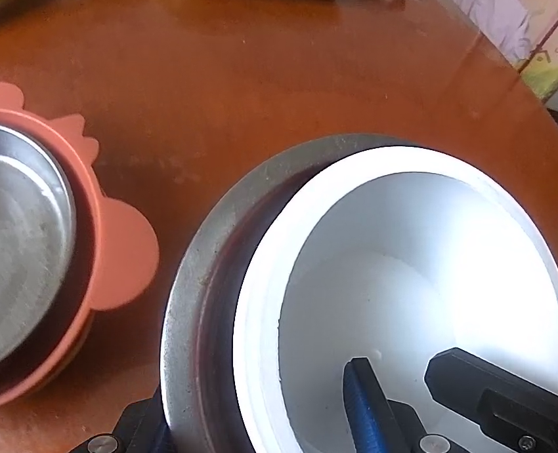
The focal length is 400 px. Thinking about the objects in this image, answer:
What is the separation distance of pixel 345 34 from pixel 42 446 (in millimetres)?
402

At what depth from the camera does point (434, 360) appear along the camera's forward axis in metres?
0.108

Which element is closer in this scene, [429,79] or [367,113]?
[367,113]

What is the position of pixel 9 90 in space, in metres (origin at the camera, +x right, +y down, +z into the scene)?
(-0.142, -0.077, 0.173)

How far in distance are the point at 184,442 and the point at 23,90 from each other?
0.256 meters

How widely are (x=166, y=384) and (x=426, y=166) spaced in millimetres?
88

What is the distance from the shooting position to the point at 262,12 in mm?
350

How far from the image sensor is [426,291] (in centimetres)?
13.9

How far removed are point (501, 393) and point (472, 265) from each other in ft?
0.163

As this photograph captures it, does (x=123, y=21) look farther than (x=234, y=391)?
Yes

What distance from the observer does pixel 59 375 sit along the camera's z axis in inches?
5.71

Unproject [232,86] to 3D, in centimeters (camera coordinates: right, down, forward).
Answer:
(-3.3, -9.9, 27.2)

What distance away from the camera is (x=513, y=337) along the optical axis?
0.117 meters

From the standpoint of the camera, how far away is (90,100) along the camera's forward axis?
23.4cm

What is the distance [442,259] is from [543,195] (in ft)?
0.883

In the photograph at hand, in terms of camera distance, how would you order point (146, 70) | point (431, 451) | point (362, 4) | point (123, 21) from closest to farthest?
point (431, 451) → point (146, 70) → point (123, 21) → point (362, 4)

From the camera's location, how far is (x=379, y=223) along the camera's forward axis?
128 mm

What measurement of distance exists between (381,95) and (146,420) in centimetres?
30.5

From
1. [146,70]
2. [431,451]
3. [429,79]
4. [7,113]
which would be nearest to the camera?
[431,451]

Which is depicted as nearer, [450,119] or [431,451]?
[431,451]

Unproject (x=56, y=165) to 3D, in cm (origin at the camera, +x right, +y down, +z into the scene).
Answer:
(-9.8, -2.9, 15.9)

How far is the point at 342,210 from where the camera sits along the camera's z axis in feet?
0.377

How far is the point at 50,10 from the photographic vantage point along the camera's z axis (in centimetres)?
28.4
